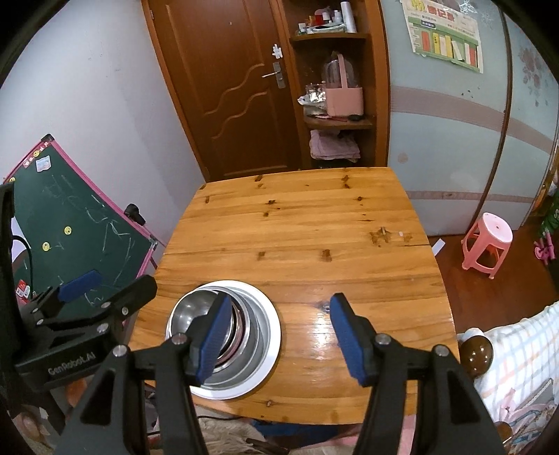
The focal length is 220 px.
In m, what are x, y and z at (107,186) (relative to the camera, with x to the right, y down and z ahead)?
(-0.852, -0.269, 0.778)

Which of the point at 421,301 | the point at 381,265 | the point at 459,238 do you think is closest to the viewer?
the point at 421,301

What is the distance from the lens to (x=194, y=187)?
5.221ft

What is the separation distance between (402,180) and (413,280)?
0.756 metres

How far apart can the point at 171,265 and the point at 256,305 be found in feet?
0.901

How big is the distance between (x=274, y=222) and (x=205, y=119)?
131.1 cm

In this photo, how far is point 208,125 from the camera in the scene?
4.532 feet

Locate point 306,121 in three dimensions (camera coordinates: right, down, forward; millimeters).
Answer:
(123, -553, 878)

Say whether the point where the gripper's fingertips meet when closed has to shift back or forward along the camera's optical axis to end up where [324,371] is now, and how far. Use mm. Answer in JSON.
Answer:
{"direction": "forward", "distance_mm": 150}

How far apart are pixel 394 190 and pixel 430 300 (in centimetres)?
32.4

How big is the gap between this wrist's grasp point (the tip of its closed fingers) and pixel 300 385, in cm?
23.3

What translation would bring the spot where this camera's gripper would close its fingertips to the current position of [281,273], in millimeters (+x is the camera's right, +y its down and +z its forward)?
(2, 27, 288)

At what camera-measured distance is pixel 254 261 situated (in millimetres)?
448

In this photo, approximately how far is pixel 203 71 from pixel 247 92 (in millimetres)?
371

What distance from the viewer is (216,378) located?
0.842 feet

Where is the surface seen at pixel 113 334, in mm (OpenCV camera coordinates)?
(-77, 43, 69)

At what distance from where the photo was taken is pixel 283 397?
0.857 ft

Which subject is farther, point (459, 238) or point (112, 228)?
point (459, 238)

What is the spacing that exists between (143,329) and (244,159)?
1489 mm

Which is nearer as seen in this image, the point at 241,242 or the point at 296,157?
the point at 241,242

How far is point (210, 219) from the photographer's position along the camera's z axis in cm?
57.8

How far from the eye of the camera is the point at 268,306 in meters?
0.354

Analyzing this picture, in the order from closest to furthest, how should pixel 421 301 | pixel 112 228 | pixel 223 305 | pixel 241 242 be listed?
1. pixel 223 305
2. pixel 421 301
3. pixel 241 242
4. pixel 112 228

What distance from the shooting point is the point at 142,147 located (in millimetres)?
992

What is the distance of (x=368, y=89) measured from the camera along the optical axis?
2.185 ft

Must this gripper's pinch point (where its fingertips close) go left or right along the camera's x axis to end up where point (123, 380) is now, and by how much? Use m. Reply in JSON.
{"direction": "left", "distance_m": 0.056}

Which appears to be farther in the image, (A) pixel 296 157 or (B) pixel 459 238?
(A) pixel 296 157
